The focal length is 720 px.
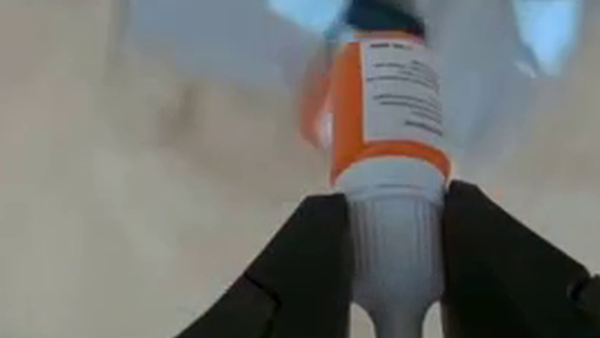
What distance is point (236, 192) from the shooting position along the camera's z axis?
225 millimetres

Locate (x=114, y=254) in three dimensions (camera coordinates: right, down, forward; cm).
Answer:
(-6.1, 2.7, 24.3)

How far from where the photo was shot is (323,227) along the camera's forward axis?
3.49 inches

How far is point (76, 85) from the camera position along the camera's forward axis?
7.94 inches

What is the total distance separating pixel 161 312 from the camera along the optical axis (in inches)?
10.23

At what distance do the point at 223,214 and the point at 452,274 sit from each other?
5.82 inches

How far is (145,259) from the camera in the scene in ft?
0.80

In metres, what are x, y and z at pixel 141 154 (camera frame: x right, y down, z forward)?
(-0.047, -0.005, 0.216)

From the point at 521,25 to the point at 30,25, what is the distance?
0.424 ft

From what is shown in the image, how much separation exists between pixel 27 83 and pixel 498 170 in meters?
0.14

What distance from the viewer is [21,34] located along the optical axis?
0.631 ft

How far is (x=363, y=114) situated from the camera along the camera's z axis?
106mm

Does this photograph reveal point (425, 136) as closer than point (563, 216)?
Yes

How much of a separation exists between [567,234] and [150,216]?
0.13 m

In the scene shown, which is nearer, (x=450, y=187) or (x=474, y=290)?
(x=474, y=290)

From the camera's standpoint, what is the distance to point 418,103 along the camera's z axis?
10.8 cm

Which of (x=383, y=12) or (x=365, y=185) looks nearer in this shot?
(x=365, y=185)

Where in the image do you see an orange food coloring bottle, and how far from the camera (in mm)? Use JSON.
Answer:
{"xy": [383, 141], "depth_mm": 102}
